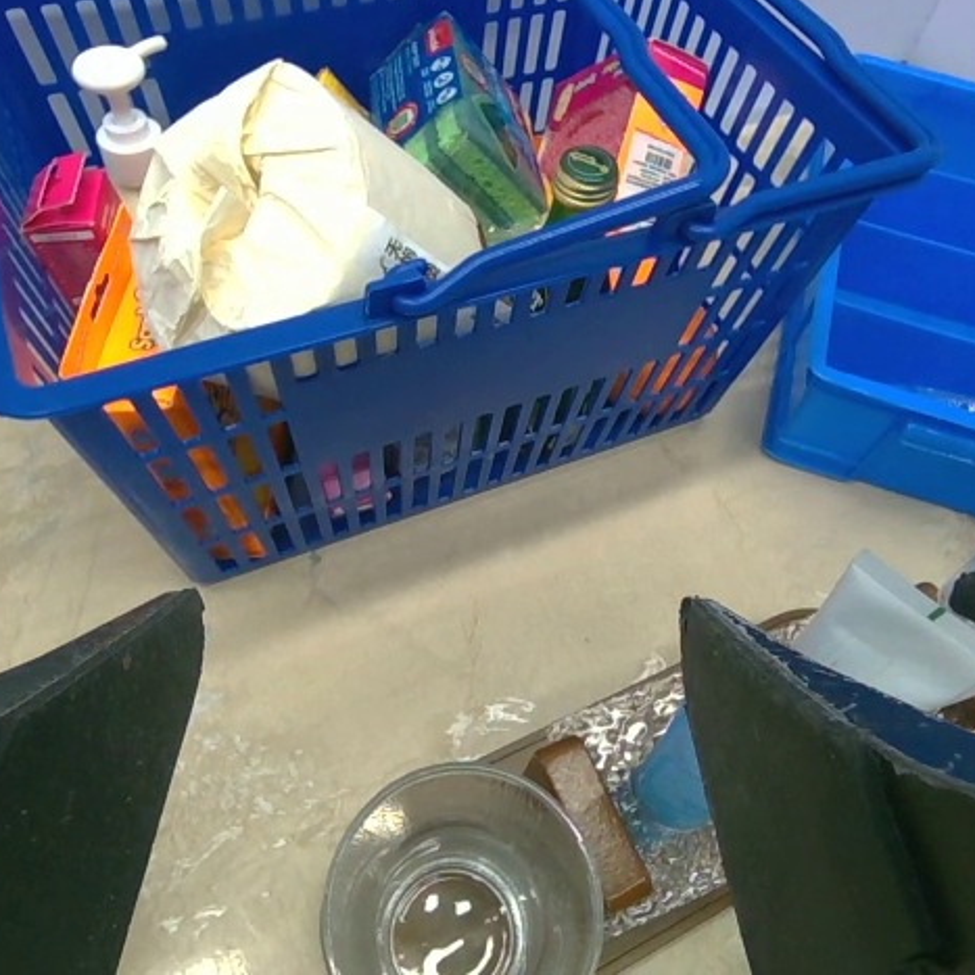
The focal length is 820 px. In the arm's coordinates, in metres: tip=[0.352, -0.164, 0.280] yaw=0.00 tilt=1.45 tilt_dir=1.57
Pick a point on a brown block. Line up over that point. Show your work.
Brown block: at (560, 767)
Where the gripper would land: (433, 804)
Offset right in the picture ≈ 0.045 m
Offset up in the picture ≈ 0.017 m
Picture right, in the arm's axes = (cos(yaw), sin(yaw)) = (cos(0.00), sin(0.00)) = (1.000, 0.000)
Picture up, in the arm's axes = (-sin(yaw), cos(yaw)) = (0.000, 1.000)
Move = offset right * picture right + offset up * picture up = 0.045 * (1.000, 0.000) + 0.017 * (0.000, 1.000) = (0.045, 0.017) m
Goal = tip + move = (0.352, -0.164) + (0.045, 0.017) = (0.397, -0.147) m
Distance to move = sqrt(0.045^2 + 0.017^2) = 0.048 m
Lined up before moving (within 0.02 m)? 0.048 >= 0.02, so no
